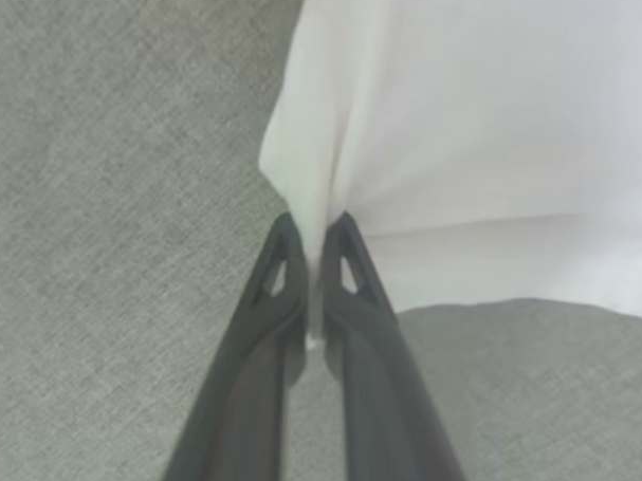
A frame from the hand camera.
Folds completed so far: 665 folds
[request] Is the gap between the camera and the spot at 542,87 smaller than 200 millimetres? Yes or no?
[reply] yes
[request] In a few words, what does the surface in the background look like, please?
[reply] A grey, textured surface
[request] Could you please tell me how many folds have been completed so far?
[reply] So far, 665 folds have been completed.
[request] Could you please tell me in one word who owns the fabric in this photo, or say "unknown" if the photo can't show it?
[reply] Unknown
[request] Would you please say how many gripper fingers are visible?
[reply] There are two gripper fingers visible.
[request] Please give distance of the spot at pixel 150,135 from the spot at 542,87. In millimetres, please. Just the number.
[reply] 95
